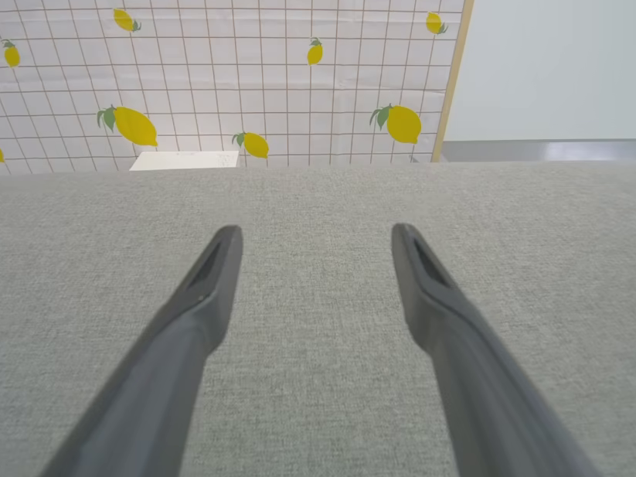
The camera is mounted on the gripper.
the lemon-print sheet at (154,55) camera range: 69.6cm
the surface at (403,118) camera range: 83.2cm
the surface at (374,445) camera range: 15.2cm
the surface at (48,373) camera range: 17.0cm
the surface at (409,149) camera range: 88.1cm
